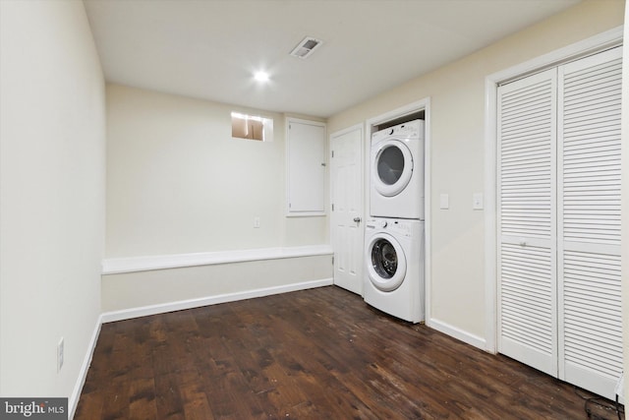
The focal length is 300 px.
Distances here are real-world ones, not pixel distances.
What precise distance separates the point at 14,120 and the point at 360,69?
2.44 metres

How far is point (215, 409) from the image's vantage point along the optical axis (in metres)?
1.65

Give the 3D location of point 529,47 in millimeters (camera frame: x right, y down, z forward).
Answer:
(1461, -1103, 2061)

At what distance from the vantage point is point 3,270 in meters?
0.83

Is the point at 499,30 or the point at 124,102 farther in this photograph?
the point at 124,102

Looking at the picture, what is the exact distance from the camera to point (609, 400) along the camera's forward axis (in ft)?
5.57

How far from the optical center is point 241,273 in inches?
136

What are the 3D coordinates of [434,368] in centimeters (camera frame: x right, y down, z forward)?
(81, 107, 204)

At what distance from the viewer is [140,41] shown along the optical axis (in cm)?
225

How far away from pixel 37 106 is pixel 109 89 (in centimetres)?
251

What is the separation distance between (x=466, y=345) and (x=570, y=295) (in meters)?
0.83

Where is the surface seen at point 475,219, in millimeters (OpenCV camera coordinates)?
(1266, 77, 2387)

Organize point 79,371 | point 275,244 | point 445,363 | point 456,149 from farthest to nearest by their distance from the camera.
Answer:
1. point 275,244
2. point 456,149
3. point 445,363
4. point 79,371

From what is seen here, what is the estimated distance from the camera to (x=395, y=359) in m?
2.17

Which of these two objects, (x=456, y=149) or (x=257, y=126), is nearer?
(x=456, y=149)

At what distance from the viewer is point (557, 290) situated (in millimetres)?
1943

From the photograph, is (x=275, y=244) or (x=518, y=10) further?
(x=275, y=244)

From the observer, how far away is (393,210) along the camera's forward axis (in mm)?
3074

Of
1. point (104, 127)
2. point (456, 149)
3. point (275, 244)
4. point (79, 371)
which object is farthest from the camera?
point (275, 244)

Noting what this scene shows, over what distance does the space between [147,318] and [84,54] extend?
7.49 feet

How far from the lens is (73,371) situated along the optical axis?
165cm

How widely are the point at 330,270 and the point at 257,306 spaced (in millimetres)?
1217

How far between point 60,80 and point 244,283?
2.59 metres
